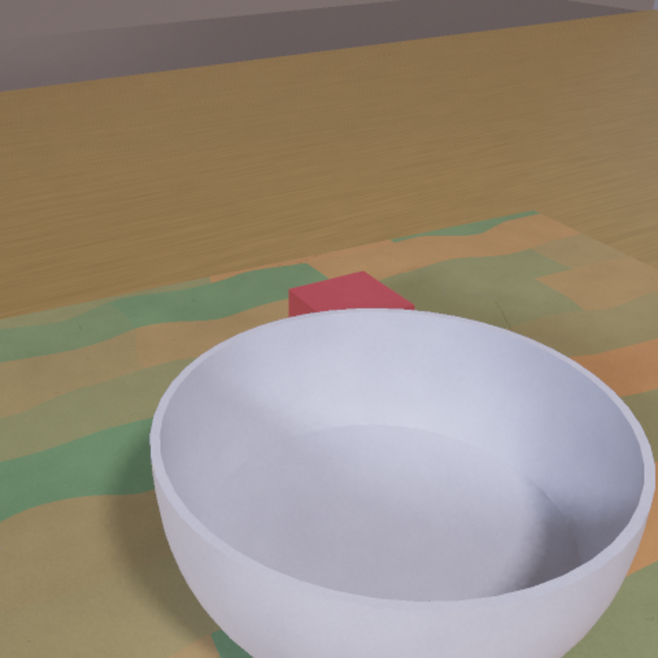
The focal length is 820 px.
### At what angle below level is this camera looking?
29°.

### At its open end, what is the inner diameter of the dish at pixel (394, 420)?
11 centimeters.

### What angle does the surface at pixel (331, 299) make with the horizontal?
0°.

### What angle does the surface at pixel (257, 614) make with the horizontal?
86°.

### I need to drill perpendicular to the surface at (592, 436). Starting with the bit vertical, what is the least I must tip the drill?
85°.

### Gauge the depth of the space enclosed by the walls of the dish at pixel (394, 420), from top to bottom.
4 centimeters.

